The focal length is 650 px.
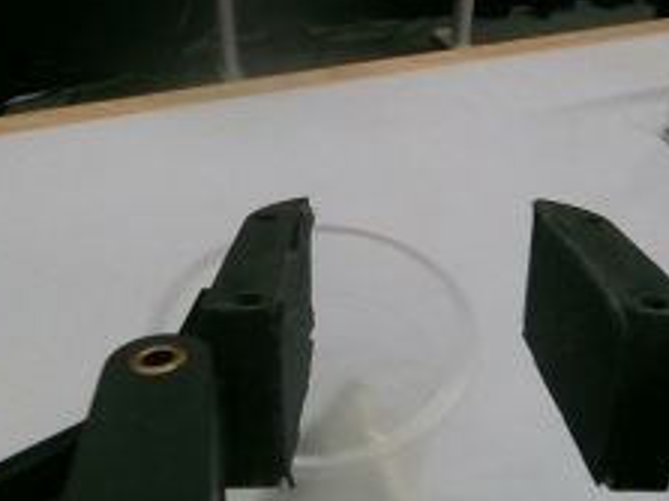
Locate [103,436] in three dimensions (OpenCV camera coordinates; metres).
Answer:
(-0.022, 0.018, 0.064)

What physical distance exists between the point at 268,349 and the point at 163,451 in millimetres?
21

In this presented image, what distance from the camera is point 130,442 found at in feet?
0.208

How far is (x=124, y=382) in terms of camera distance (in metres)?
0.072

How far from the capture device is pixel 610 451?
0.084 metres

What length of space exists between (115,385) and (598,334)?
0.195ft

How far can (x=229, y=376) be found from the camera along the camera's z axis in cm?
8.1

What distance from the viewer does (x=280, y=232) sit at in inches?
4.00

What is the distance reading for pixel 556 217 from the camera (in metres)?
0.105

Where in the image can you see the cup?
(427, 319)

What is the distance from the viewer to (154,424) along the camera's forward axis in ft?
0.215

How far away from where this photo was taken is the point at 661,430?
0.082 m

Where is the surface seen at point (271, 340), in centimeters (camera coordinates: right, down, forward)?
(-0.8, 1.1, 8.0)

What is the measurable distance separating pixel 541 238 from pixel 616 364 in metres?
0.034

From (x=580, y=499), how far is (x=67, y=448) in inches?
11.61
